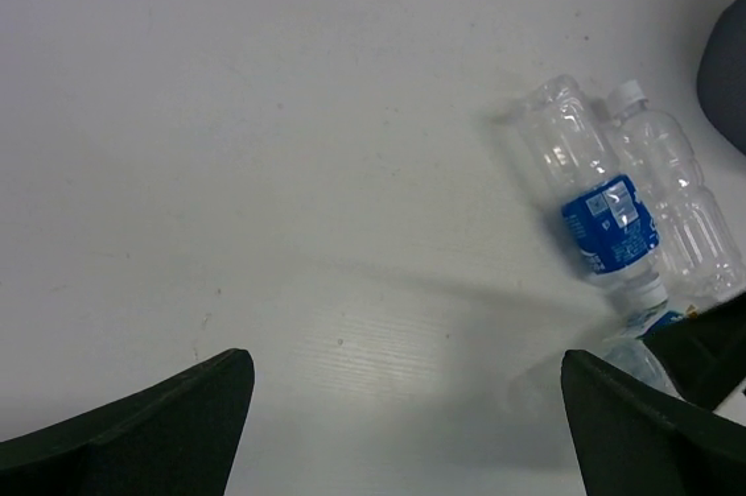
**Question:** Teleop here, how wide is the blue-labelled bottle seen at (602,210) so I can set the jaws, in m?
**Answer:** Best guess: 0.062 m.

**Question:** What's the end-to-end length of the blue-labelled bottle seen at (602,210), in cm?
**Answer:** Roughly 20.8 cm.

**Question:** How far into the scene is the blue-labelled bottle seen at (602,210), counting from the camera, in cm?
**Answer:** Roughly 41.5 cm from the viewpoint.

